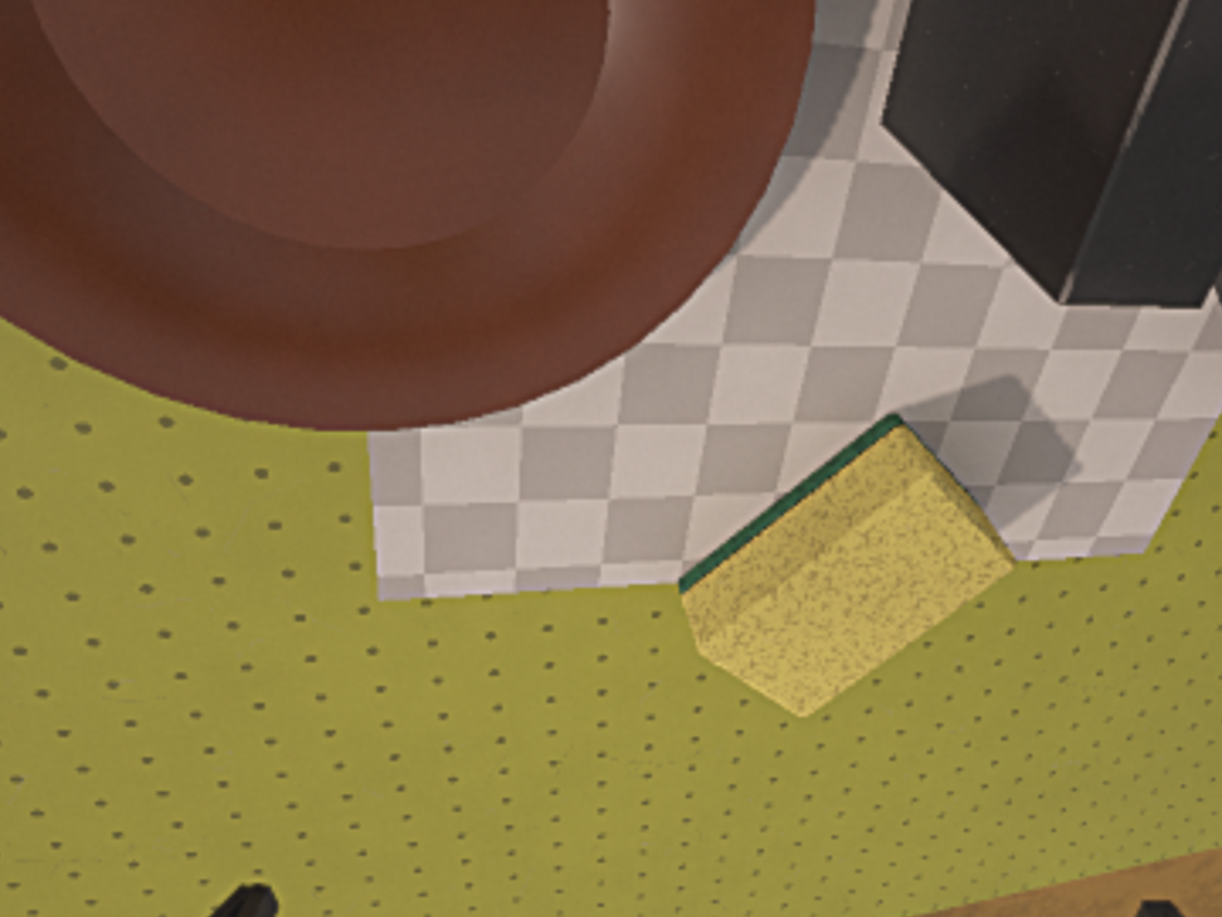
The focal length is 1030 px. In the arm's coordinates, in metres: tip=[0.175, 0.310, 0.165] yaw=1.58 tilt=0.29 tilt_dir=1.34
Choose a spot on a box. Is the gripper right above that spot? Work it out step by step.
Box: pixel (1118, 42)
Where the gripper would land: (545, 294)
Error right in the picture ≈ 0.088 m
Error up in the picture ≈ 0.067 m
Picture right, in the arm's axes = (cos(yaw), sin(yaw)) = (cos(1.58), sin(1.58)) = (-0.009, 1.000)
Picture up, in the arm's axes = (-sin(yaw), cos(yaw)) = (-1.000, -0.009)
Move = error right × picture right + error up × picture up = 0.088 × (-0.009, 1.000) + 0.067 × (-1.000, -0.009) = (-0.068, 0.087) m
Target = tip + move = (0.175, 0.310) + (-0.068, 0.087) = (0.107, 0.397) m
Distance to move = √((-0.068)² + 0.087²) = 0.110 m
Lined up (within 0.02 m)? 0.110 ≥ 0.02, so no
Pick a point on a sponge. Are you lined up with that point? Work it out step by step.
Sponge: pixel (843, 568)
Where the gripper would land: (545, 294)
Error right in the picture ≈ 0.071 m
Error up in the picture ≈ -0.085 m
Picture right, in the arm's axes = (cos(yaw), sin(yaw)) = (cos(1.58), sin(1.58)) = (-0.009, 1.000)
Picture up, in the arm's axes = (-sin(yaw), cos(yaw)) = (-1.000, -0.009)
Move = error right × picture right + error up × picture up = 0.071 × (-0.009, 1.000) + (-0.085) × (-1.000, -0.009) = (0.084, 0.072) m
Target = tip + move = (0.175, 0.310) + (0.084, 0.072) = (0.259, 0.382) m
Distance to move = √(0.084² + 0.072²) = 0.111 m
Lined up (within 0.02 m)? 0.111 ≥ 0.02, so no
